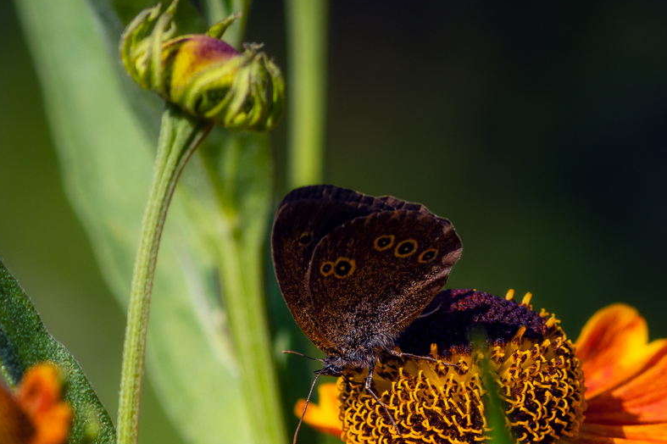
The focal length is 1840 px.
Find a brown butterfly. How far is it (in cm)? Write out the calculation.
Pixel: (359, 270)
Edge pixels: (348, 191), (373, 391)
Size in pixels = √((373 − 348)² + (391 − 191)²) = 202 px
Real size ≈ 2.1 cm
Depth = focal length × real size ÷ size in pixels = 1840 × 2.1 ÷ 202 = 19.1 cm
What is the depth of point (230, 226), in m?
0.184
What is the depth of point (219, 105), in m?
0.143
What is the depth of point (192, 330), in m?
0.194
